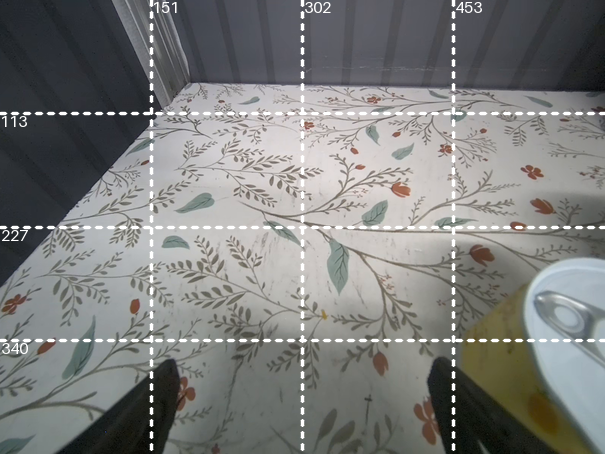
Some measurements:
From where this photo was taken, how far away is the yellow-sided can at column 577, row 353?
3 inches
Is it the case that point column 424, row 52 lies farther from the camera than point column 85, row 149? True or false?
true
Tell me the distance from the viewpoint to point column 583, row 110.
11 inches
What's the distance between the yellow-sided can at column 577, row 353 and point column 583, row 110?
13 inches
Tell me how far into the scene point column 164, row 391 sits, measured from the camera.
3 inches
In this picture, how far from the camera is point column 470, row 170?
9 inches
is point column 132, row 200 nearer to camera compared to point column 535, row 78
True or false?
true
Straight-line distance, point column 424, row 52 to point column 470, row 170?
8 inches
